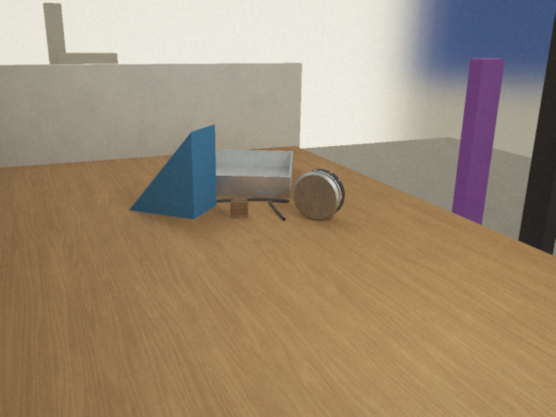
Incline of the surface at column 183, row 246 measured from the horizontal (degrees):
0
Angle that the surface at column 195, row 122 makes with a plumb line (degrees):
0
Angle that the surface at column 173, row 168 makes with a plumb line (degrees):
0
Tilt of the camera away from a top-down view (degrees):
72
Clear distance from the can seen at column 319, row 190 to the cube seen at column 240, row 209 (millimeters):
78
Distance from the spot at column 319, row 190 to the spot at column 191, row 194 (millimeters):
214
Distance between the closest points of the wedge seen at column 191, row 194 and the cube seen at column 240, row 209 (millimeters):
43
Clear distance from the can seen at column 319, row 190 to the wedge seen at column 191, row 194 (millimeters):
149
